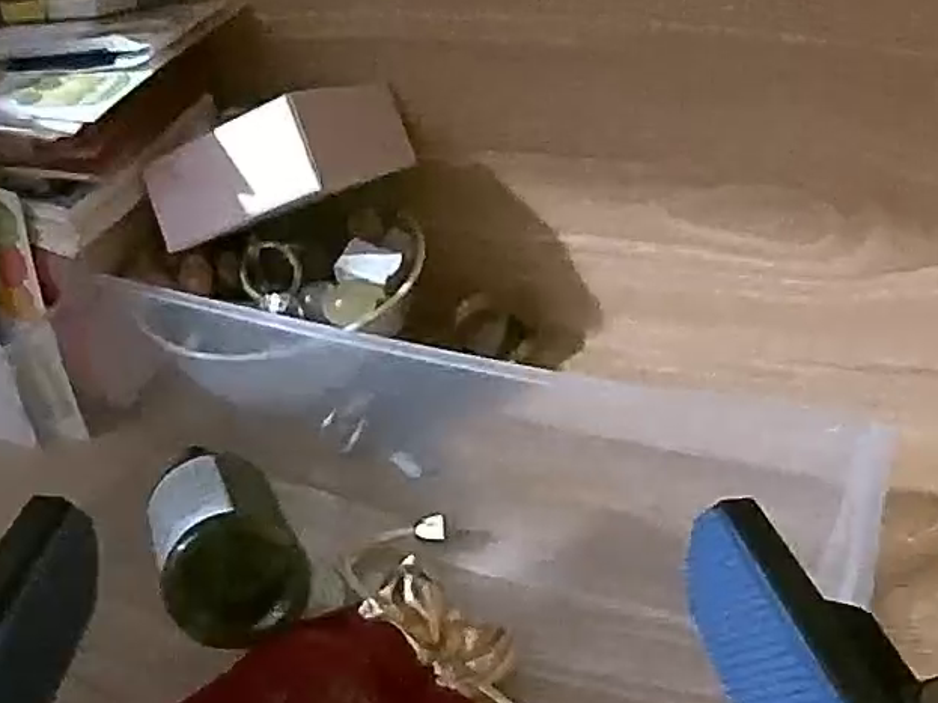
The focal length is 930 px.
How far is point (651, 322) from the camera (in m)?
0.360
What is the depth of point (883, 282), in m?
0.310
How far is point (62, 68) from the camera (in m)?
0.307
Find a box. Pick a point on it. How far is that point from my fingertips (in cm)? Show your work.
Where the fingertips would meet: at (395, 531), depth ≈ 12.9 cm
Box: at (297, 149), depth ≈ 29.4 cm
Forward = object depth - fingertip depth = 29.4 - 12.9 = 16.5 cm
Right of the fingertips ≈ -3.0 cm
Down from the fingertips ≈ -7.7 cm
Distance = √(forward² + right² + down²) = √(16.5² + (-3.0)² + (-7.7)²) = 18.5 cm
